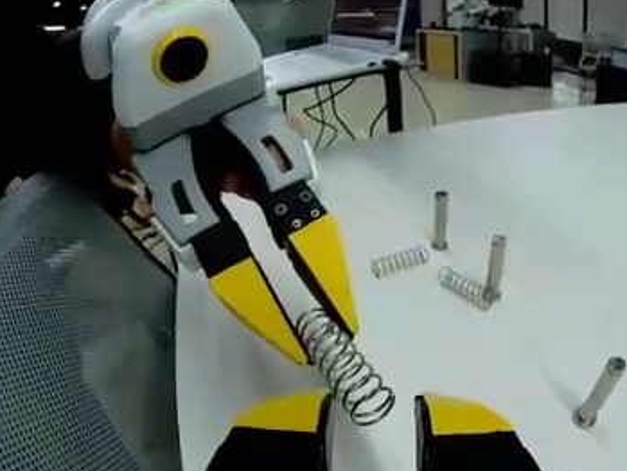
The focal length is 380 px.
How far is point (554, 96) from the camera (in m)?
4.206
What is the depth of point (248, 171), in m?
0.185
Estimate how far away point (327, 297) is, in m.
0.145
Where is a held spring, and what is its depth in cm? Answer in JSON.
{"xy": [345, 367], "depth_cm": 12.7}
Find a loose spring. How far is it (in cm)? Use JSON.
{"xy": [397, 261], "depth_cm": 34.7}
